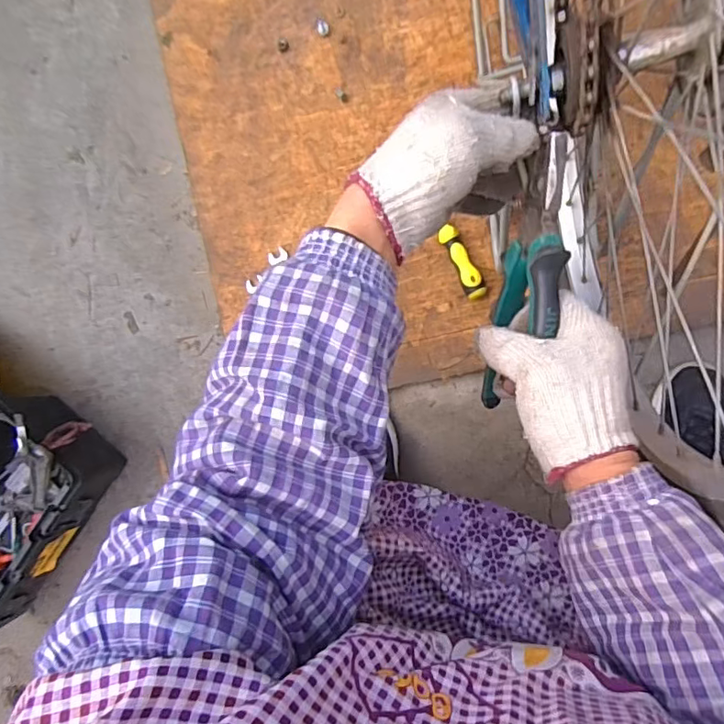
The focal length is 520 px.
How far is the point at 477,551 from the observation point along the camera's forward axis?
0.47 m

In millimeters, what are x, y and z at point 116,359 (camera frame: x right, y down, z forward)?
(-419, 0, 866)

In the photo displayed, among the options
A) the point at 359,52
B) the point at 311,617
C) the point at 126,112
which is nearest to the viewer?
the point at 311,617

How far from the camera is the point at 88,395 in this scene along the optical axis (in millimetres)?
890

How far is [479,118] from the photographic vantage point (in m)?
0.35

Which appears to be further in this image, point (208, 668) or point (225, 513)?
point (225, 513)

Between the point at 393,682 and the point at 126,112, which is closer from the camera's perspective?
the point at 393,682

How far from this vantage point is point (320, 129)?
816 millimetres

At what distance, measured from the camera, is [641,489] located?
1.039 feet

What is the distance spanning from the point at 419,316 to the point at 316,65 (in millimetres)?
390

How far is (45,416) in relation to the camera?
0.95m

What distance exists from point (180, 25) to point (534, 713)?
3.201 feet

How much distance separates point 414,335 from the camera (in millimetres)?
784

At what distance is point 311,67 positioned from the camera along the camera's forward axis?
0.81m

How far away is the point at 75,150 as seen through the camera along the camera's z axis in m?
0.90

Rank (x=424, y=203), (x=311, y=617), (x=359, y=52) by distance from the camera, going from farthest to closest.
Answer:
1. (x=359, y=52)
2. (x=424, y=203)
3. (x=311, y=617)

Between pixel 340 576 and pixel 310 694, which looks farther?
pixel 340 576

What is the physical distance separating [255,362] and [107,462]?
2.287 feet

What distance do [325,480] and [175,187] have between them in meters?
0.73

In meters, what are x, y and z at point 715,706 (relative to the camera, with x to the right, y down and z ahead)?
(0.181, 0.177, 0.256)

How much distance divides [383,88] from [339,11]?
0.407 feet

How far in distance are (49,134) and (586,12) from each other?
0.90m

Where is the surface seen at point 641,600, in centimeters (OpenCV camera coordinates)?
(16.2, 14.0, 29.5)
